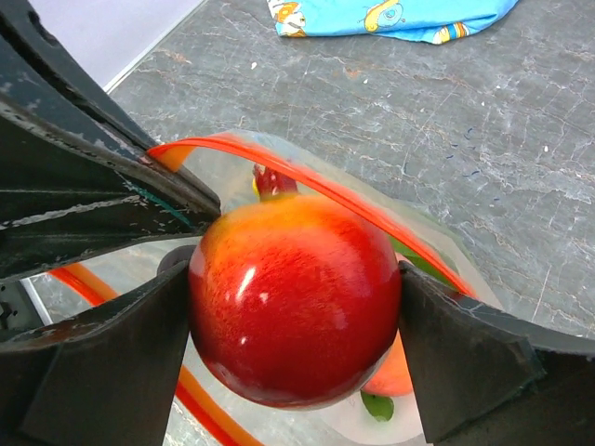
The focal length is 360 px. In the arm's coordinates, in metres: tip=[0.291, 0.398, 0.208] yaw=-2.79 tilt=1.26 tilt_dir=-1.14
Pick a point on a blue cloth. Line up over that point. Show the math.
Blue cloth: pixel (437, 22)
Spot straight below the gripper: (292, 265)
Error right in the image ~ 0.117 m
Error up in the image ~ 0.300 m
Image right, in the arm's axes = (cos(yaw), sin(yaw)) = (cos(-2.79), sin(-2.79)) = (-0.939, -0.344)
Image up, in the arm's axes = (-sin(yaw), cos(yaw)) = (0.344, -0.939)
Move = error right * image right + error up * image up = 0.117 * (-0.939, -0.344) + 0.300 * (0.344, -0.939) = (-0.007, -0.322) m
New position = tip + move = (0.291, 0.398) + (-0.007, -0.322) = (0.284, 0.076) m
Distance to move = sqrt((-0.007)**2 + (-0.322)**2) = 0.322 m
Lined up to begin with (within 0.02 m)? 0.322 >= 0.02, so no
